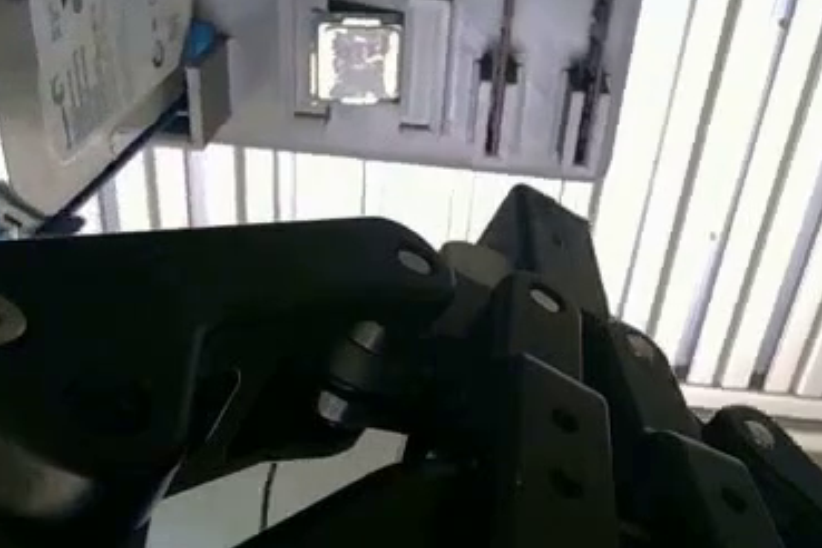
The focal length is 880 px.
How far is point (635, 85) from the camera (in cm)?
36.3
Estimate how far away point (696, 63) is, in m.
0.358
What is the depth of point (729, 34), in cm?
35.1
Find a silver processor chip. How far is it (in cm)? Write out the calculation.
Pixel: (357, 45)
Endpoints: (355, 104), (359, 15)
Apparent size = √((359 - 355)² + (104 - 15)²) = 89 px
Real size ≈ 3.5 cm
Depth = focal length × real size / apparent size = 880 × 3.5 / 89 = 34.6 cm
